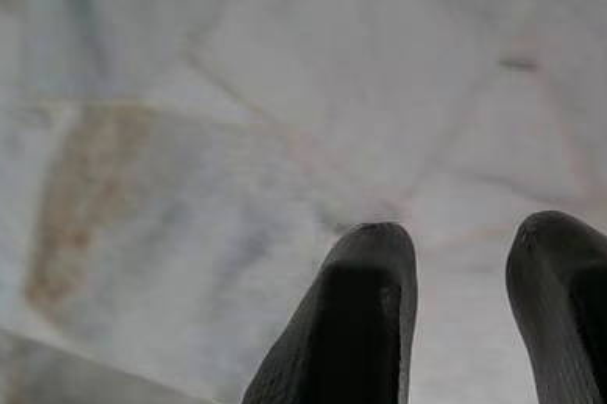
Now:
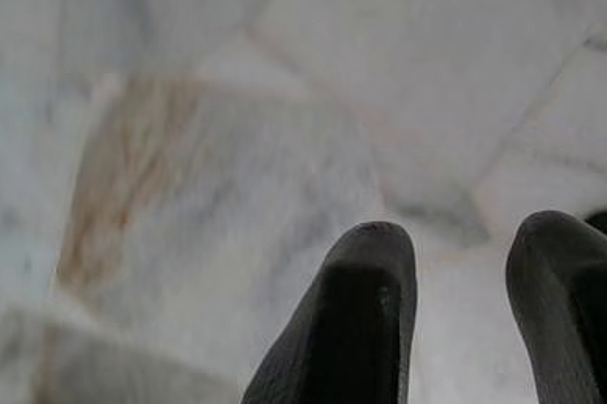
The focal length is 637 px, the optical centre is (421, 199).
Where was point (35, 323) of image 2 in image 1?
[6, 339]
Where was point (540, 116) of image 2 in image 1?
[463, 135]
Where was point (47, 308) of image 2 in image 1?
[16, 324]
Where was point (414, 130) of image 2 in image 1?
[345, 151]
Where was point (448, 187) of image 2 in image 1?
[378, 206]
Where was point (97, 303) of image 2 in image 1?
[61, 319]
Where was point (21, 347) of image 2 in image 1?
out of view
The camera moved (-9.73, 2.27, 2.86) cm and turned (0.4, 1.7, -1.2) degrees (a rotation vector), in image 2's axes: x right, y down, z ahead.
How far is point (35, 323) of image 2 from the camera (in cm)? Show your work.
In image 1: (6, 339)
Lens distortion: small
Without the rotation = (6, 339) rotated by (-0.4, -1.7, 1.2) degrees = (-25, 337)
Shift in x = -25 - 35 = -60 px
Pixels from centre = -25 - 421 = -446 px
Depth = (focal length × move right - pixels from centre × move ahead) / shift = (637 × (-9.73) - (-446) × 2.86) / (-60) = (-6198.01 - (-1275.56)) / (-60) = -4922.45 / (-60) = 82.0 cm
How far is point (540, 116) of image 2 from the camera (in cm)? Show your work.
In image 1: (463, 135)
Lens distortion: small
Without the rotation = (463, 135) rotated by (-0.4, -1.7, 1.2) degrees = (445, 140)
Shift in x = 445 - 540 = -95 px
Pixels from centre = 445 - 421 = 24 px
Depth = (focal length × move right - pixels from centre × move ahead) / shift = (637 × (-9.73) - 24 × 2.86) / (-95) = (-6198.01 - 68.64) / (-95) = -6266.65 / (-95) = 66.0 cm
